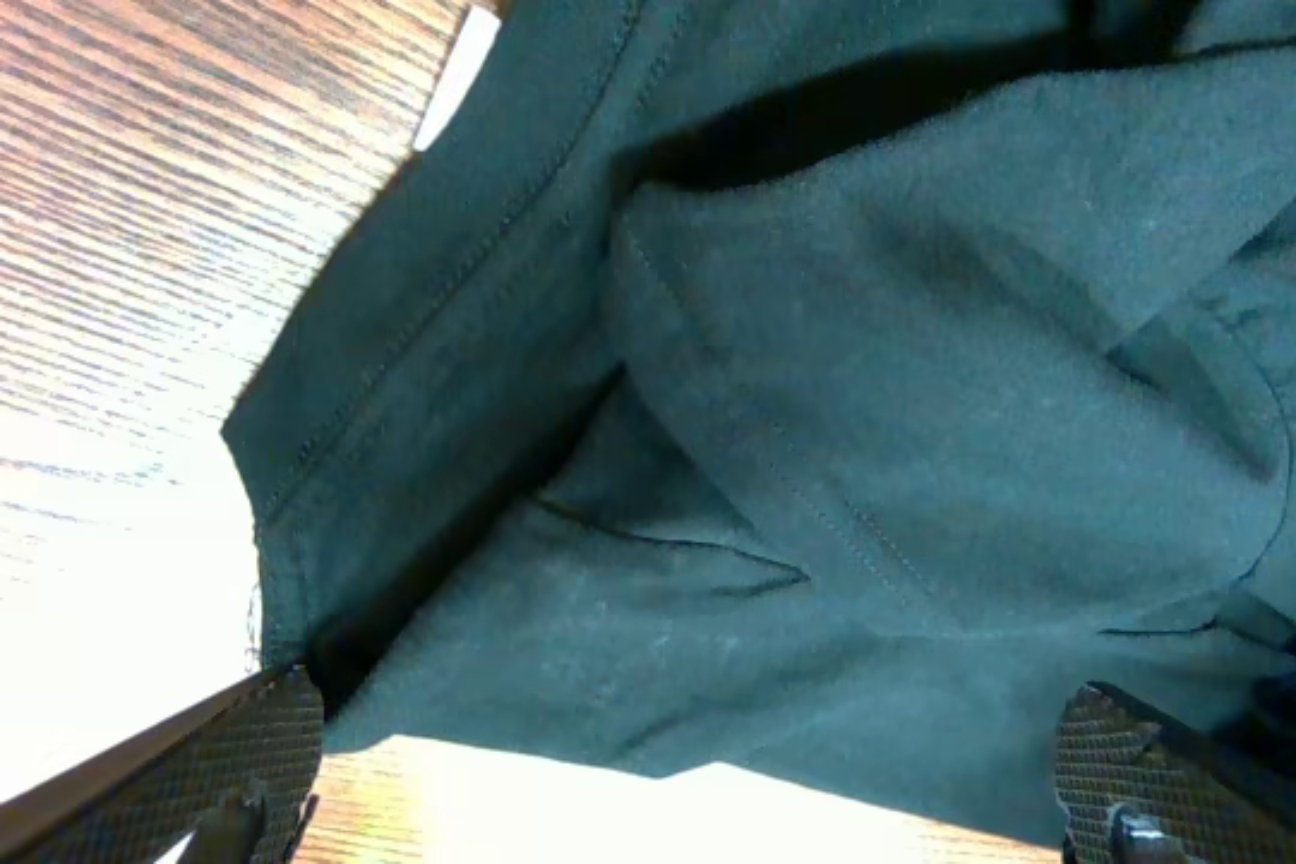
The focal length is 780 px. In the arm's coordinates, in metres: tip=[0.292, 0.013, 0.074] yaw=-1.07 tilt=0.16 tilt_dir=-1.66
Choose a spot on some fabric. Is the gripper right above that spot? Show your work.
Fabric: pixel (870, 346)
Going straight down, the gripper lands at: (642, 407)
Offset right in the image ≈ 0.043 m
Offset up in the image ≈ 0.015 m
Image right, in the arm's axes = (cos(yaw), sin(yaw)) = (cos(-1.07), sin(-1.07)) = (0.480, -0.877)
Image up, in the arm's axes = (-sin(yaw), cos(yaw)) = (0.877, 0.480)
Move = offset right × image right + offset up × image up = 0.043 × (0.480, -0.877) + 0.015 × (0.877, 0.480) = (0.034, -0.031) m
New position = tip + move = (0.292, 0.013) + (0.034, -0.031) = (0.326, -0.018) m
Length of the move = √(0.034² + (-0.031)²) = 0.046 m
Lined up (within 0.02 m)? 0.046 ≥ 0.02, so no
